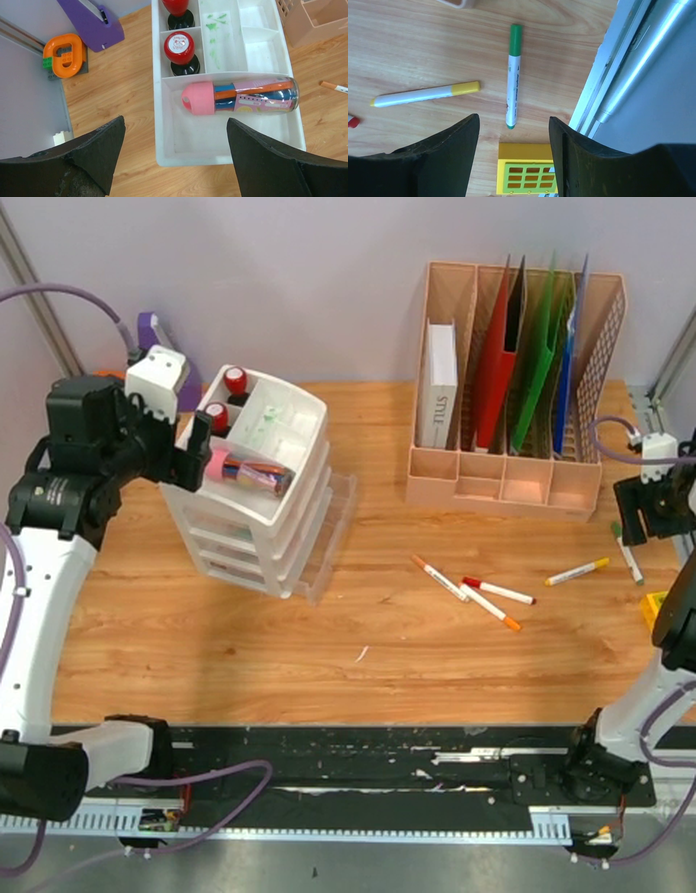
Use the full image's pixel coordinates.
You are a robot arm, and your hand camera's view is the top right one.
The along-axis distance from the fingertips to the yellow marker at column 426, row 94 works out to 4.6 cm.
Relative to the end effector, the yellow marker at column 426, row 94 falls on the left.
The separation between the fingertips and the yellow block at column 524, row 172 measures 11.0 cm.
The camera is separated from the green marker at column 514, row 82 by 19.4 cm.
